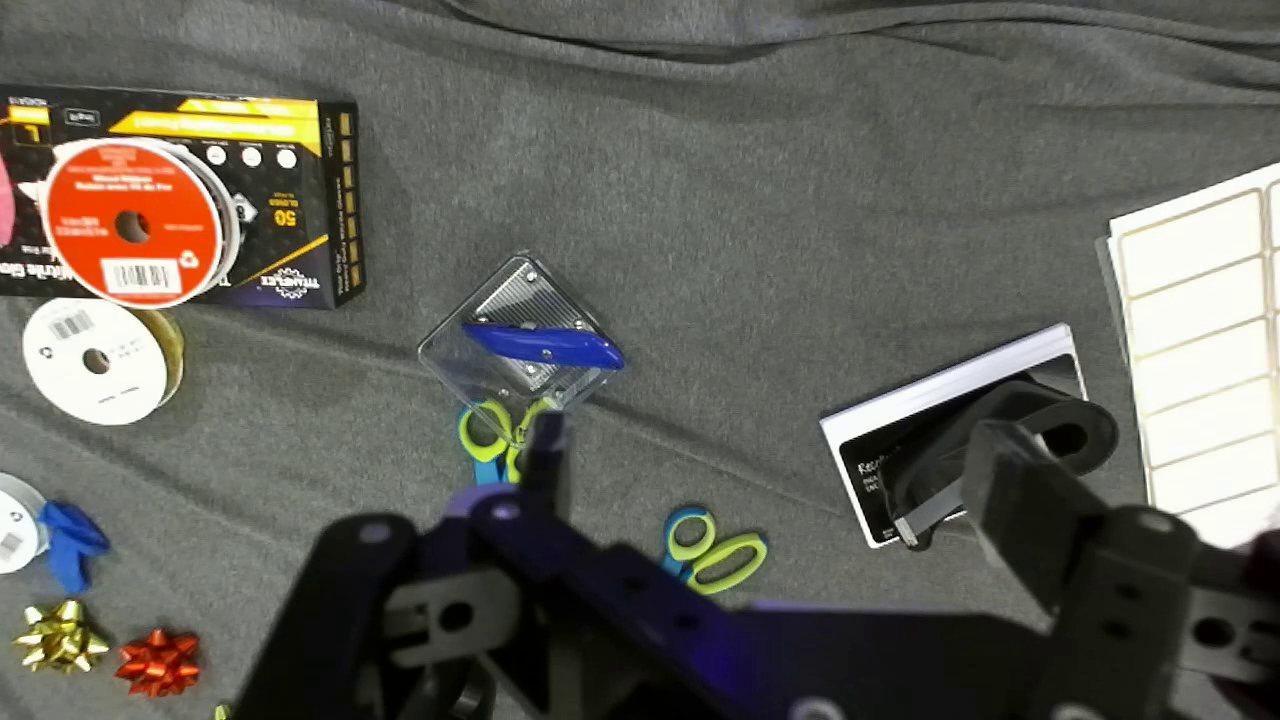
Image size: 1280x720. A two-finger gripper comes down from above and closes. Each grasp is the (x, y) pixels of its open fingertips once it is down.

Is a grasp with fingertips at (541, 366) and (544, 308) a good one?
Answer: Yes

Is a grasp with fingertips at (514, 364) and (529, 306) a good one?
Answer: Yes

